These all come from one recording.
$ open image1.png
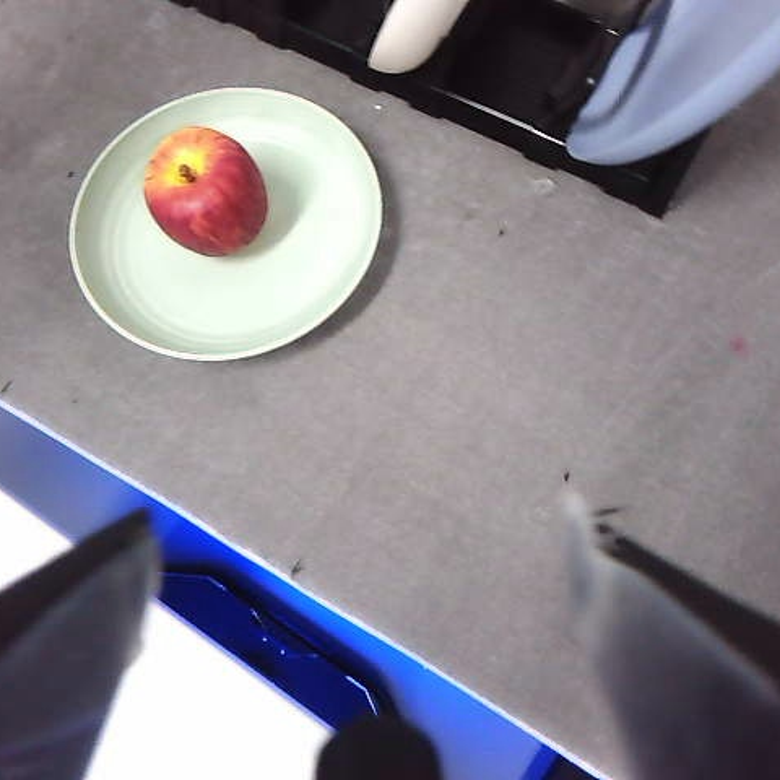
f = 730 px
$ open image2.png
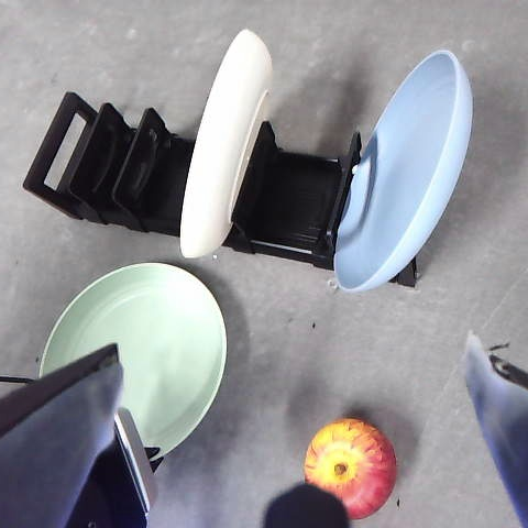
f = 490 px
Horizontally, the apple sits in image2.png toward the right.
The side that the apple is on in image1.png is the left.
